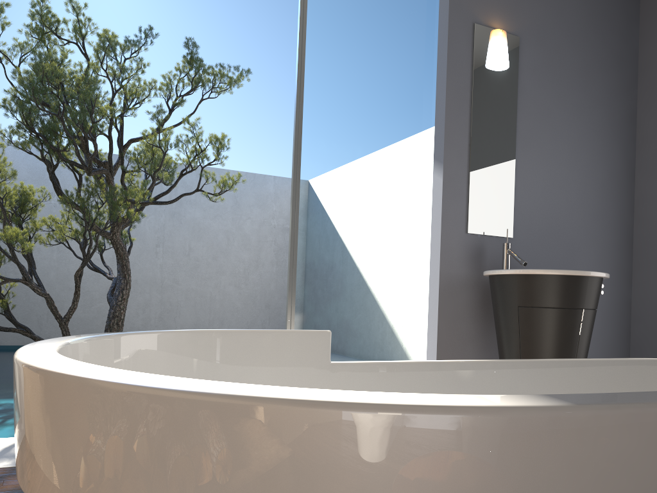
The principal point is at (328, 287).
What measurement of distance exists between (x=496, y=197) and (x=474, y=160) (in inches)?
10.7

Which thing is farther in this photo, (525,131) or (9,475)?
(525,131)

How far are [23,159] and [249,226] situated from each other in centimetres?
326

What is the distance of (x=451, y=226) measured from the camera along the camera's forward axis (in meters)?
3.35

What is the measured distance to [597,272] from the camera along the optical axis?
2838 mm

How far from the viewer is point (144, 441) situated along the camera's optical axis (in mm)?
441

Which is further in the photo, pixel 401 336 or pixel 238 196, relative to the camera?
pixel 238 196

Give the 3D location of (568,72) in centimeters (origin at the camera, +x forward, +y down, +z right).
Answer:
(377, -143, 159)

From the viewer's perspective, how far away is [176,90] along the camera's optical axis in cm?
520

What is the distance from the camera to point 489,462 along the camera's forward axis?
0.41 metres

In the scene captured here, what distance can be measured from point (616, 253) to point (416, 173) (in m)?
1.65

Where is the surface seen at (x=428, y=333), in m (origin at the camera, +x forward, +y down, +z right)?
(3.39, 0.27, 0.60)

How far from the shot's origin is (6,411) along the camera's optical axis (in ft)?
12.5

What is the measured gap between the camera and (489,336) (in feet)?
11.4

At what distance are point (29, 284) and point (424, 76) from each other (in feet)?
12.0

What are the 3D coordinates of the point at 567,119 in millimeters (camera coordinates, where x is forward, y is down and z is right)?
(3764, -1118, 1585)

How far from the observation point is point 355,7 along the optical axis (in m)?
3.21

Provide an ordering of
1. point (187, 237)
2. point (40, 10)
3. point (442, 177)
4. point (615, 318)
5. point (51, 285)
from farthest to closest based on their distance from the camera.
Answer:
point (187, 237)
point (51, 285)
point (40, 10)
point (615, 318)
point (442, 177)

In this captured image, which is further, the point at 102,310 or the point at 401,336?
the point at 102,310

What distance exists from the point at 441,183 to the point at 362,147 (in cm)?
52

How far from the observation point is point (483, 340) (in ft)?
11.3

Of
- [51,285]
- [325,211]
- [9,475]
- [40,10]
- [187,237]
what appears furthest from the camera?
[187,237]

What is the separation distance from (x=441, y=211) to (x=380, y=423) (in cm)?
304
